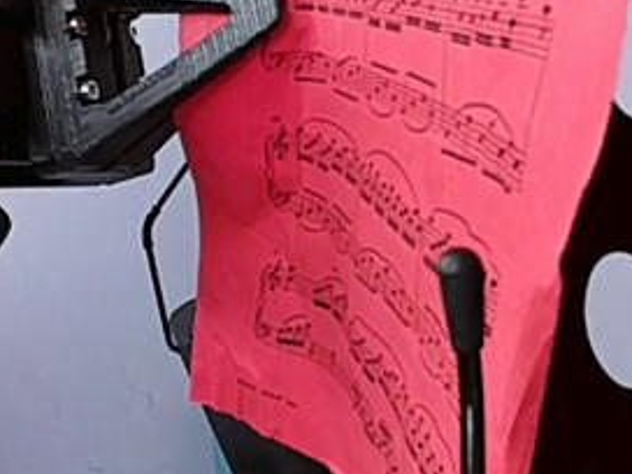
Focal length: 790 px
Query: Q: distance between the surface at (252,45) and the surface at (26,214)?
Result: 0.66m
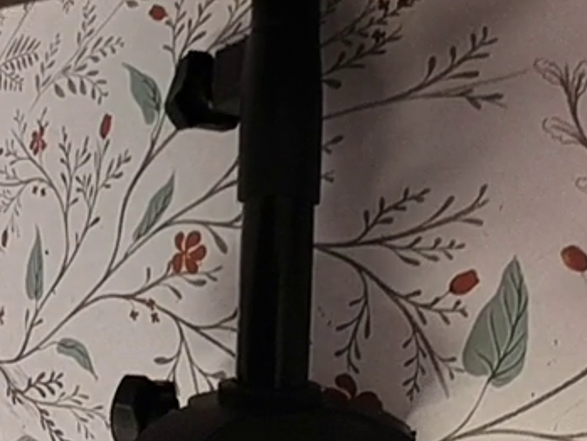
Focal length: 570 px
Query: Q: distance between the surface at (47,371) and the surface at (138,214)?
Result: 0.09m
